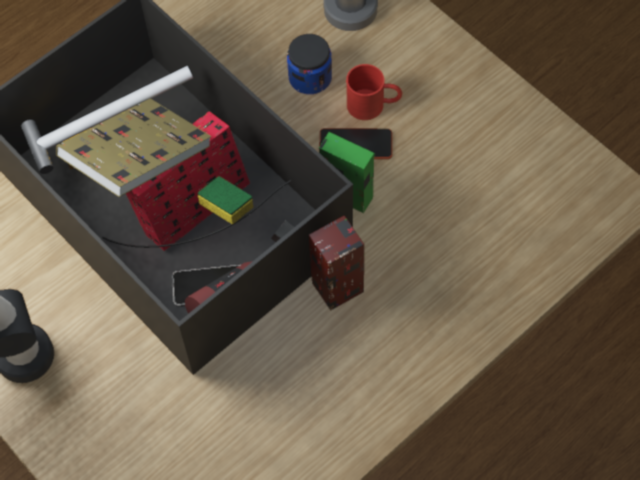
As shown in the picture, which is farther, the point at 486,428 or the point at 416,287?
the point at 486,428

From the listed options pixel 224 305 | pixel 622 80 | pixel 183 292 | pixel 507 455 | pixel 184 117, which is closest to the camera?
pixel 224 305

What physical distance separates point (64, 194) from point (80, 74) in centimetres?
23.7

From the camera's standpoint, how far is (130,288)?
7.700 ft

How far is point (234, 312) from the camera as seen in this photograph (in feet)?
7.730

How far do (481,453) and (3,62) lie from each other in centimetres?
172.4

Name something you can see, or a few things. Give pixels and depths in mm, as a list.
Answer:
- hammer [95,118]: 2494 mm
- jar [309,64]: 2614 mm

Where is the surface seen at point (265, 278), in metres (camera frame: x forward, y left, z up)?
(2.352, 0.096, -0.068)

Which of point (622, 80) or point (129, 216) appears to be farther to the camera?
point (622, 80)

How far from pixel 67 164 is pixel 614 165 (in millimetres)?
1077

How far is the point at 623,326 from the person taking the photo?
10.911 feet

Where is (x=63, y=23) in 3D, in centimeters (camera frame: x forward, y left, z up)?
(380.2, 73.4, 61.9)

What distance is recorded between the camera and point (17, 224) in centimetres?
257.4

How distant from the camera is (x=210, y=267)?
251.7cm

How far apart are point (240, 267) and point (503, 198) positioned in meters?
0.537

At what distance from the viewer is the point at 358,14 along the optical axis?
2.745 meters

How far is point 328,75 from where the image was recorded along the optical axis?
8.751 feet

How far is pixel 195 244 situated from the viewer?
2.541 m
